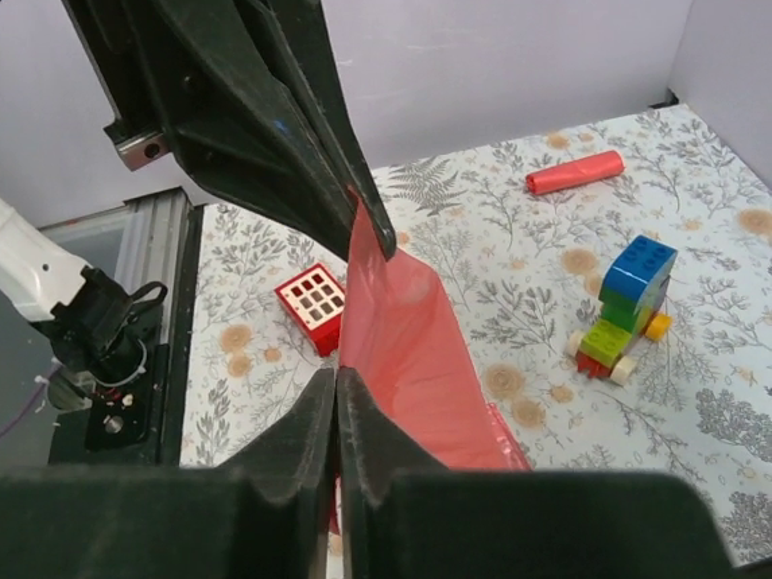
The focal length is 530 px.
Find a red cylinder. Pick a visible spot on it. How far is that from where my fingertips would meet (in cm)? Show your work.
Where the fingertips would meet: at (336, 379), depth ≈ 14.9 cm
Red cylinder: at (574, 173), depth ≈ 66.0 cm
Ahead = object depth − fingertip depth = 66.0 − 14.9 = 51.1 cm
Right of the fingertips ≈ 29.4 cm
Down from the fingertips ≈ -19.3 cm
Distance = √(ahead² + right² + down²) = √(51.1² + 29.4² + (-19.3)²) = 62.0 cm
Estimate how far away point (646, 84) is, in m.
0.77
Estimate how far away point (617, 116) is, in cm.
80.9
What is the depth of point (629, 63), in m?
0.74
